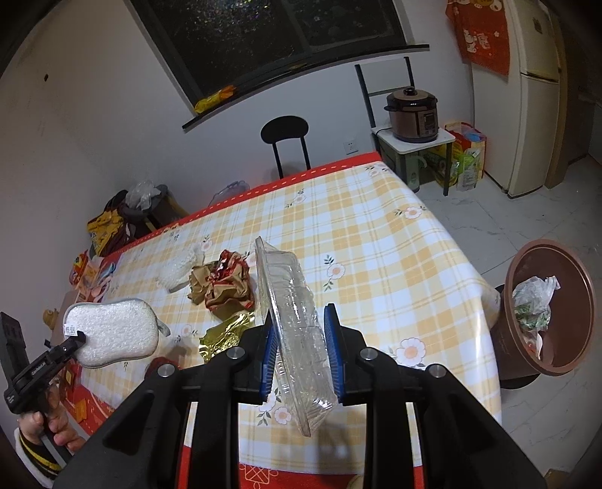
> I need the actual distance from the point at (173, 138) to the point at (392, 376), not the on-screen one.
roughly 1.502 m
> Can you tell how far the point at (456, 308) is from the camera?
roughly 0.233 m
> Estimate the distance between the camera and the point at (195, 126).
roughly 1.100 m
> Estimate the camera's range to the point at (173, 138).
roughly 1.121 m
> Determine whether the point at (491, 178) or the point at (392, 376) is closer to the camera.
the point at (392, 376)
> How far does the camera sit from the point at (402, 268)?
roughly 0.322 m
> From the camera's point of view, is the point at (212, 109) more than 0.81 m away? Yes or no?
yes
